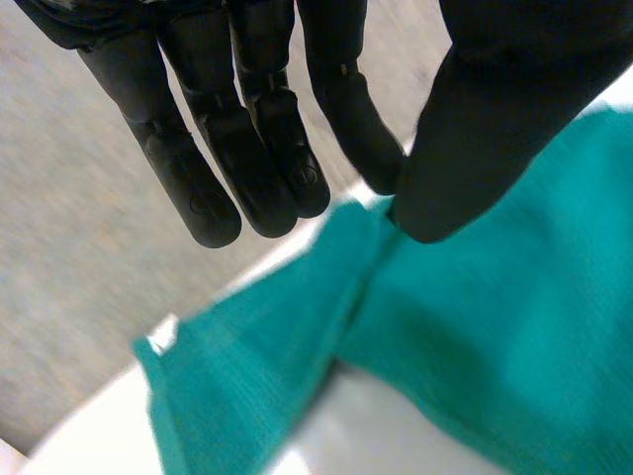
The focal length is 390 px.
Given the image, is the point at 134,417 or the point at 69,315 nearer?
the point at 134,417

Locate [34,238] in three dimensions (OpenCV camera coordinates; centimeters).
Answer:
(-35.0, -0.2, 47.5)

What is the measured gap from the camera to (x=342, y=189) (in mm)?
606

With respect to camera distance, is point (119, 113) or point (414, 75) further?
point (414, 75)

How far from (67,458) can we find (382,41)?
2.228 ft

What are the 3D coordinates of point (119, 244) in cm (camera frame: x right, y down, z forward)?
(-26.1, 0.5, 50.9)

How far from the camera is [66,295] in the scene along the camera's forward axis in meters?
0.496

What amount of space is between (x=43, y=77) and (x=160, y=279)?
0.280 m

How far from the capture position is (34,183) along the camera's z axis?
1.530 feet

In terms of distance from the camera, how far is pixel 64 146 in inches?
18.58

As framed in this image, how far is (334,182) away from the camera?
60.1cm

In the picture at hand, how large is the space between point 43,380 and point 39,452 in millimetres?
85

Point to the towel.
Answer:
(495, 327)

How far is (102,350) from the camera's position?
1.708 ft

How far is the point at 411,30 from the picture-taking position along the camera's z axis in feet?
1.995

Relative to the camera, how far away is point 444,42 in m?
0.633

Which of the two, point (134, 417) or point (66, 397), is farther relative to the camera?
point (66, 397)

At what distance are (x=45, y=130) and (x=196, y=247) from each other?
22.7cm
